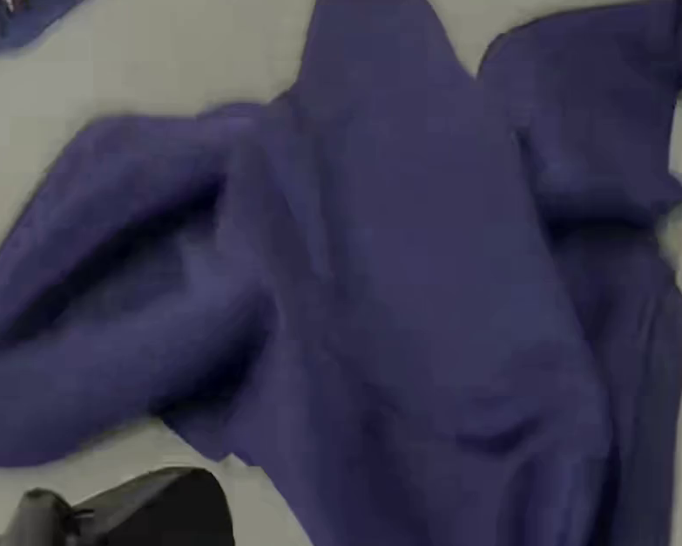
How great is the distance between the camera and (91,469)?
0.250 metres

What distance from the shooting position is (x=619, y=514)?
0.156m

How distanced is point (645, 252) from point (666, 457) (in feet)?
0.364

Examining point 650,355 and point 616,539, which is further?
point 650,355

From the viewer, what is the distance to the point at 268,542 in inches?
8.08

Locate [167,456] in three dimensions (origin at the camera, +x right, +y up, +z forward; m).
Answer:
(-0.093, -0.093, 0.242)

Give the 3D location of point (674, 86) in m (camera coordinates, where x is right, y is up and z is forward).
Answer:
(0.251, 0.144, 0.301)

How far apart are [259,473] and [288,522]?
2.7 centimetres

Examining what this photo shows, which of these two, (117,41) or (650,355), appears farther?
(117,41)

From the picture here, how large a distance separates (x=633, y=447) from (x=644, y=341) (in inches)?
2.03

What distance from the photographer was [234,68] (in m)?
0.473

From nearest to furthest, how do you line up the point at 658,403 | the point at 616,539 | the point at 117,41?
1. the point at 616,539
2. the point at 658,403
3. the point at 117,41

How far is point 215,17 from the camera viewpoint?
0.591 meters

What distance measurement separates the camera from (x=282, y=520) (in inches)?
8.25

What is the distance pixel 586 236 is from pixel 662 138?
11.1cm

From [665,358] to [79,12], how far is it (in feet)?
3.684

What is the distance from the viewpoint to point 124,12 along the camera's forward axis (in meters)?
0.742

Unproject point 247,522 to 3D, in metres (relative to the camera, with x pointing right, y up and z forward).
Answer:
(-0.049, -0.114, 0.214)

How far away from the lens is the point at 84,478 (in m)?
0.248

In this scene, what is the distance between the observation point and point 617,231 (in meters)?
0.238

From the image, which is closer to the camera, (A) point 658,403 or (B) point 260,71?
(A) point 658,403

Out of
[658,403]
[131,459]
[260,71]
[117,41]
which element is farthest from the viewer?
[117,41]

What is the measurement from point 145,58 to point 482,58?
41.9 cm
